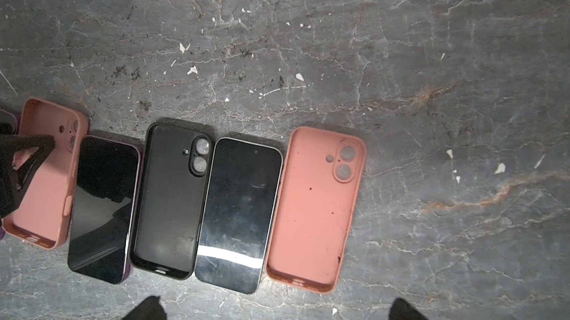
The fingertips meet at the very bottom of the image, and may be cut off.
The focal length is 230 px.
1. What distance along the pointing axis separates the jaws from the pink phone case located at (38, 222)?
Still 5.9 inches.
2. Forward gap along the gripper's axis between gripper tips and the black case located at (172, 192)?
It's 6.1 inches.
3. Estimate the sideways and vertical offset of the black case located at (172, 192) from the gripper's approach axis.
It's 4.6 inches left and 1.5 inches down in the gripper's frame.
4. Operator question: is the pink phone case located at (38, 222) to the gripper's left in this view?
Yes
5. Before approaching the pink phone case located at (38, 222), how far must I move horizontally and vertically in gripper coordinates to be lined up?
You'd move 10.9 inches left and 3.0 inches down.
